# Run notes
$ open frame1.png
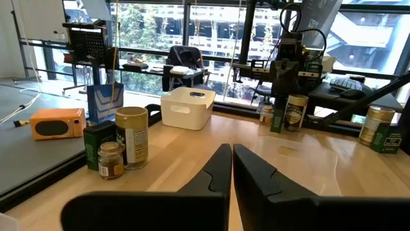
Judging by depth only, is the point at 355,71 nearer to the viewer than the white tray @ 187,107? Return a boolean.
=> False
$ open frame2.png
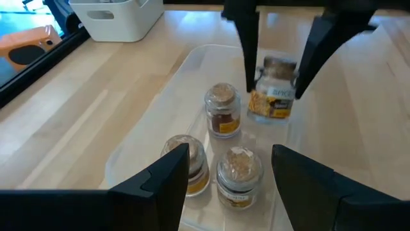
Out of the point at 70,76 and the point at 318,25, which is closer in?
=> The point at 318,25
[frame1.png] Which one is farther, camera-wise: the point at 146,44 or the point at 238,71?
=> The point at 146,44
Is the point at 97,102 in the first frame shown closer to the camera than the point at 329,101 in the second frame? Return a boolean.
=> False
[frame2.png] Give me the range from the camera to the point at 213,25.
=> 0.5 metres
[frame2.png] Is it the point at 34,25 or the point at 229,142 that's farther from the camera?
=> The point at 34,25
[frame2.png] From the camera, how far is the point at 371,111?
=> 0.3 metres
